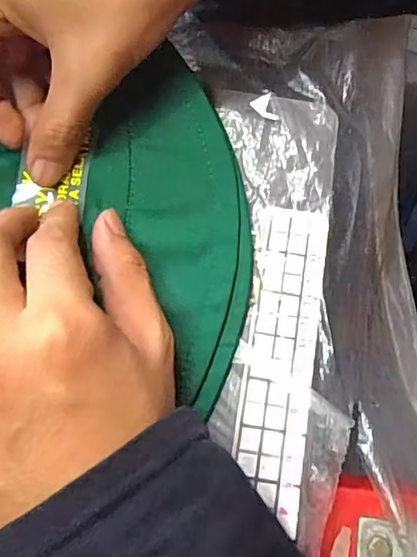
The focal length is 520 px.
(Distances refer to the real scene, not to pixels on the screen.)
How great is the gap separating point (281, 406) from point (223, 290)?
0.192 feet

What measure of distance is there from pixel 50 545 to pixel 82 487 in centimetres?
1.8

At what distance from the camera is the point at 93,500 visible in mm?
198

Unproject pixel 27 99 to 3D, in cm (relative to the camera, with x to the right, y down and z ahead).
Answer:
(-9.1, -9.1, 25.6)

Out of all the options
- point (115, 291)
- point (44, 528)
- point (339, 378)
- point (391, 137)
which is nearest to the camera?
point (44, 528)

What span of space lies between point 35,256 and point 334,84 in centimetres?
18.3

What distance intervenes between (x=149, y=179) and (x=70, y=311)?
0.297 feet

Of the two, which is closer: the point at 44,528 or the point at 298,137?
the point at 44,528

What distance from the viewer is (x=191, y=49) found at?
28.4cm

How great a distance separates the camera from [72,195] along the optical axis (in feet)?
0.869

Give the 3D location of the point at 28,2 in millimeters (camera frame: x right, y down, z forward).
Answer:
(-77, -117, 207)

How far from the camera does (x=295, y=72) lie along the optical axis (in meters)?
0.276

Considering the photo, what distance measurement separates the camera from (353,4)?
266mm

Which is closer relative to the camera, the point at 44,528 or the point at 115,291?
the point at 44,528

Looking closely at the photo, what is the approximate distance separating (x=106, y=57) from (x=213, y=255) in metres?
0.105

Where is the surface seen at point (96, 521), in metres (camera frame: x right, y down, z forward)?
(-0.035, 0.074, 0.198)

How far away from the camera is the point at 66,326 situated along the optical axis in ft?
0.626

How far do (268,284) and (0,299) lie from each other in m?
0.122

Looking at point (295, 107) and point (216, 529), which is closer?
point (216, 529)

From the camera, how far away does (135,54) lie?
21.9cm

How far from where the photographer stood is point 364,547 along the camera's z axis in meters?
0.270

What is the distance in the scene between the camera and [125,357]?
206 mm

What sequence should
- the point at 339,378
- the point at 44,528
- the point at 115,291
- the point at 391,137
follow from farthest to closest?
the point at 391,137 > the point at 339,378 > the point at 115,291 > the point at 44,528
